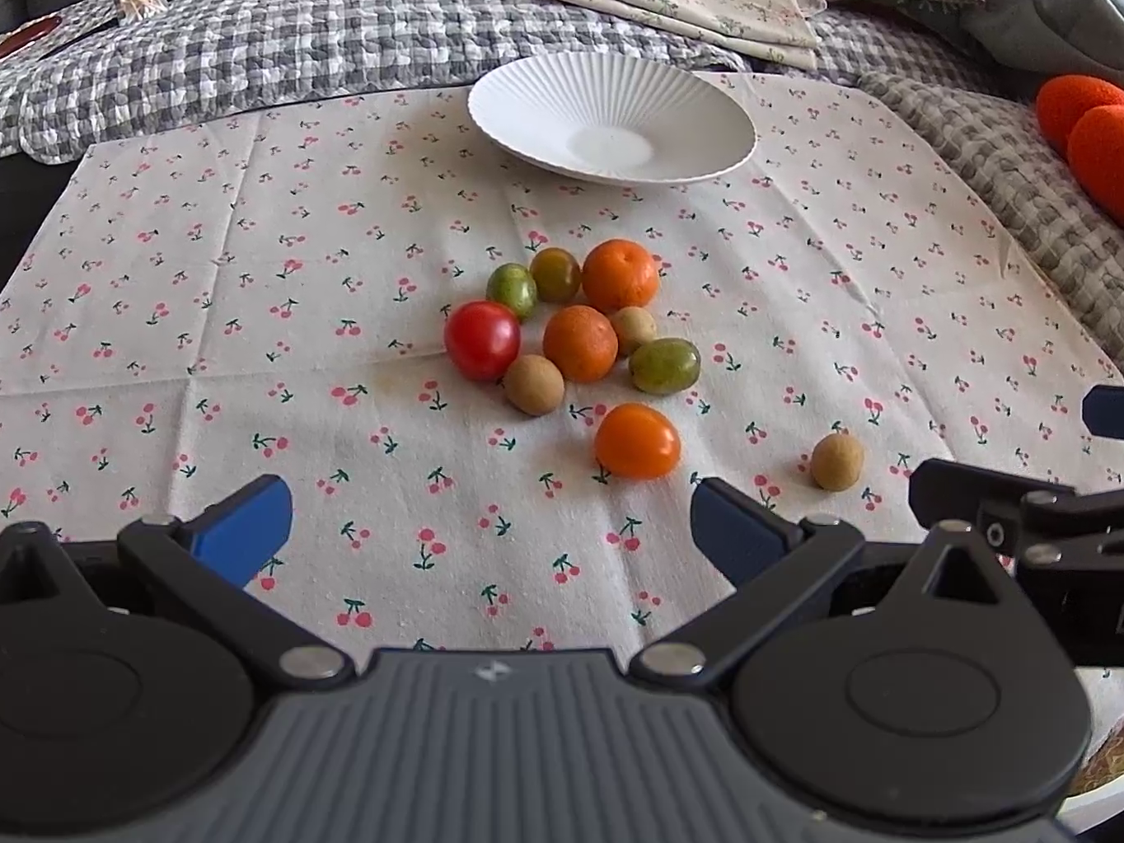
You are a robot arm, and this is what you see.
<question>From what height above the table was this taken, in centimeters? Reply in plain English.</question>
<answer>The camera is at 23.5 centimeters.</answer>
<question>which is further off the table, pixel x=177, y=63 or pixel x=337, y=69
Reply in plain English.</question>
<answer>It's pixel x=177, y=63.</answer>
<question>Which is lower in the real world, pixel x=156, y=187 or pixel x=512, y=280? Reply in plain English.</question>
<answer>Pixel x=156, y=187 is lower.</answer>
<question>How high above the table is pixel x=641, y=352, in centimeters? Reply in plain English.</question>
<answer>Its height is 1.8 centimeters.</answer>
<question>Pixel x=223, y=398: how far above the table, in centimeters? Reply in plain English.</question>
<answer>It's 0.0 centimeters up.</answer>
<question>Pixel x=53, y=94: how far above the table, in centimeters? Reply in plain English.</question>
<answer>It's 5.8 centimeters up.</answer>
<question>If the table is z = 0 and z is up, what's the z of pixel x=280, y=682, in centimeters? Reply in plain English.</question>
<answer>Its height is 16.7 centimeters.</answer>
